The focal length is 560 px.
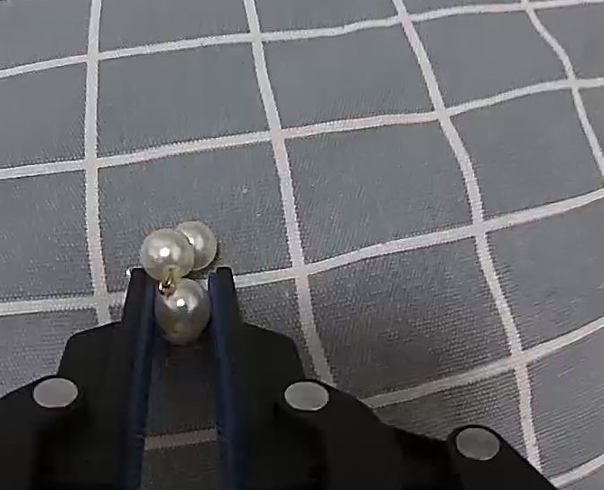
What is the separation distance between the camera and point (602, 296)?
141 millimetres

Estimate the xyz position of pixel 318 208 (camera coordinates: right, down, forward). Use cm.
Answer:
(0.4, -0.9, 14.1)

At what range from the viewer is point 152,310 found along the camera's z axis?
4.20 inches

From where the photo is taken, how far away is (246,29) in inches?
6.32

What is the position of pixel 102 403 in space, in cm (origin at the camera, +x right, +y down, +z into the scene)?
(-2.9, 2.5, 7.9)

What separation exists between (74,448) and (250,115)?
0.103 m

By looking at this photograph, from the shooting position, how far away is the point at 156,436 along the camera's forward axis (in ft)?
0.391

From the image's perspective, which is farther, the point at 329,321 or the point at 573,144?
the point at 573,144

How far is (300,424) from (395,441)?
0.016m

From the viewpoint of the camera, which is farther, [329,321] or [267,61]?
[267,61]

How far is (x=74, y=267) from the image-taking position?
5.02 inches

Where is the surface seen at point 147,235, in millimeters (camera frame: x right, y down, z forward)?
(-37, -2, 133)

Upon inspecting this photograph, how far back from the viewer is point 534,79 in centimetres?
16.3

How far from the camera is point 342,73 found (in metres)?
0.157

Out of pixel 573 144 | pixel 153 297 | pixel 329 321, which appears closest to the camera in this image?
pixel 153 297

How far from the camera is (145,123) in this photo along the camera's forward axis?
0.144 meters

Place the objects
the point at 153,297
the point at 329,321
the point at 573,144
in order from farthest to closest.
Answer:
the point at 573,144 → the point at 329,321 → the point at 153,297

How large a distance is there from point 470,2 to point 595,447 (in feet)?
0.477

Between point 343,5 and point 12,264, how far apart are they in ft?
0.418

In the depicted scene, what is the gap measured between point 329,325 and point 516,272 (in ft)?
0.173

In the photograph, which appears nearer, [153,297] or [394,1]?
[153,297]

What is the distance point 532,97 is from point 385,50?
0.049 meters

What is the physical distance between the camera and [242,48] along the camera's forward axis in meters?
0.157
